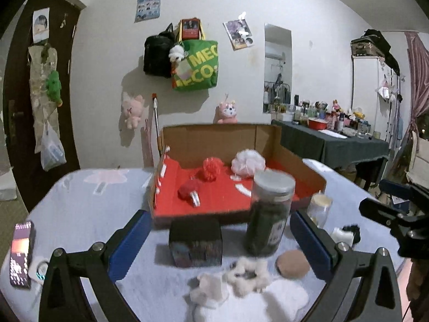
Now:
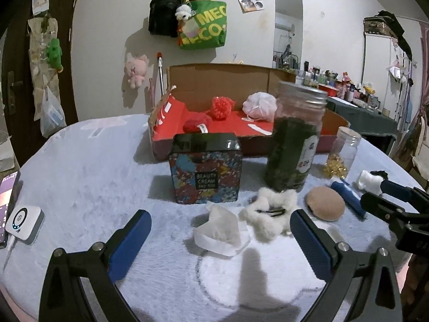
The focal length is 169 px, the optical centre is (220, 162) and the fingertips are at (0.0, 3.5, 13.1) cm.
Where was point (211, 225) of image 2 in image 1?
[201, 289]
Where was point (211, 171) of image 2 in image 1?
[200, 251]
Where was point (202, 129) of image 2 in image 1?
[193, 198]
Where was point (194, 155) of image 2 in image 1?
[187, 243]
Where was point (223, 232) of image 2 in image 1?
[209, 293]
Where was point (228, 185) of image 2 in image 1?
[214, 257]
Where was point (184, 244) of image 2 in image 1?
[184, 299]
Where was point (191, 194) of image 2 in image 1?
[187, 262]
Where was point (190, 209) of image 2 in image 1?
[186, 273]
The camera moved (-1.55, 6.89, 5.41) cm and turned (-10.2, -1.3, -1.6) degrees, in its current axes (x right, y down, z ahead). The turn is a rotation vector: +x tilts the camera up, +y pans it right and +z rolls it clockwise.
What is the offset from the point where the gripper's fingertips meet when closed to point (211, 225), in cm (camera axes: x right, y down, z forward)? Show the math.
Same point in image 1: (201, 289)
Lens distortion: too large to triangulate
Depth ≈ 12.8 cm
Right of the camera ≈ -0.7 cm
Down from the camera ≈ 5.0 cm
Offset = (right, down, depth) - fingertips = (-0.7, 5.0, 12.8) - (0.0, 3.5, 13.1) = (-0.7, 1.5, -0.3) cm
Between the fingers? maybe
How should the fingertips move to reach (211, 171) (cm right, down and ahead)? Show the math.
Same point in image 1: (200, 251)
Lens distortion: too large to triangulate
Depth ≈ 15.8 cm
Right of the camera = (x - centre x) * depth / focal length = (211 - 220) * 15.8 / 169 = -0.8 cm
Down from the camera = (y - centre y) * depth / focal length = (171 - 162) * 15.8 / 169 = 0.8 cm
Offset = (right, down, depth) - fingertips = (-0.8, 0.8, 15.8) - (0.0, 3.5, 13.1) = (-0.8, -2.7, 2.7) cm
Between the fingers? no
